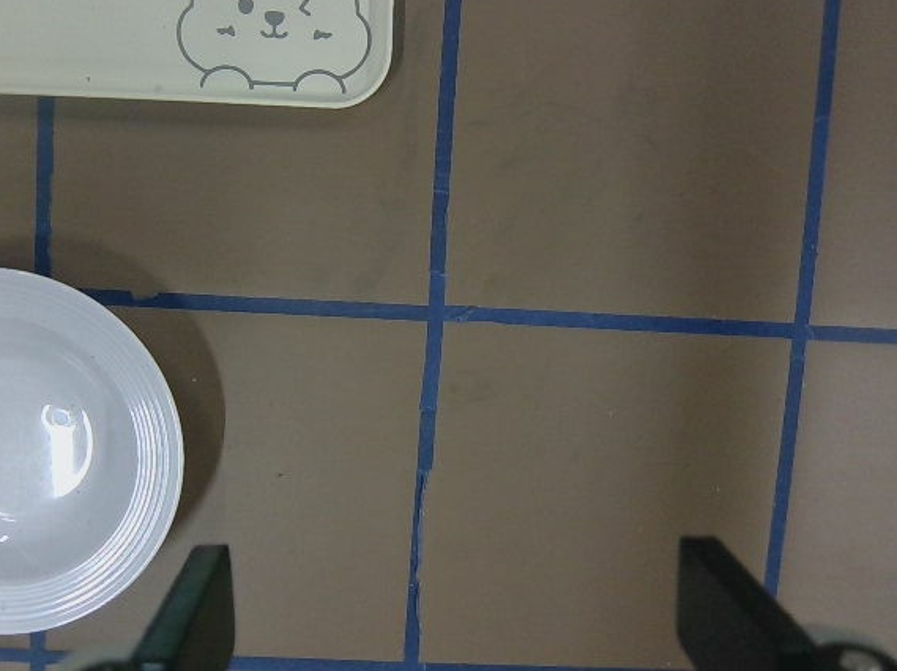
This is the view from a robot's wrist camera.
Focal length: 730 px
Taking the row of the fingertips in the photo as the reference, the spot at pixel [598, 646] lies below it.
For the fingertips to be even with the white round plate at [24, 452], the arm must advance 29cm.
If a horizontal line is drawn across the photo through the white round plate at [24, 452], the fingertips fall below it.
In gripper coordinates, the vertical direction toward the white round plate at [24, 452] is down.
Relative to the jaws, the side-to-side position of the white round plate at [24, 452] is 25cm to the left.
